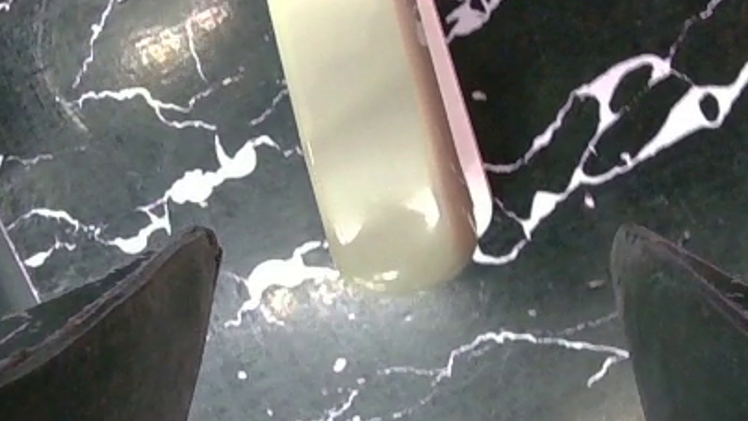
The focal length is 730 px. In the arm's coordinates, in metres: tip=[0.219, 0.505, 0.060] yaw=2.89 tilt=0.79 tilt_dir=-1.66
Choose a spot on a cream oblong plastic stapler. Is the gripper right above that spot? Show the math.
Cream oblong plastic stapler: at (394, 165)
Spot straight below the gripper: (416, 245)
Gap right in the picture ≈ -0.004 m
Gap up in the picture ≈ 0.018 m
Picture right, in the arm's axes = (cos(yaw), sin(yaw)) = (cos(2.89), sin(2.89)) = (-0.969, 0.249)
Picture up, in the arm's axes = (-sin(yaw), cos(yaw)) = (-0.249, -0.969)
Move = gap right * picture right + gap up * picture up = -0.004 * (-0.969, 0.249) + 0.018 * (-0.249, -0.969) = (-0.001, -0.018) m
Goal = tip + move = (0.219, 0.505) + (-0.001, -0.018) = (0.218, 0.487) m
Distance to move = sqrt((-0.001)^2 + (-0.018)^2) = 0.018 m
Lined up (within 0.02 m)? 0.018 < 0.02, so yes
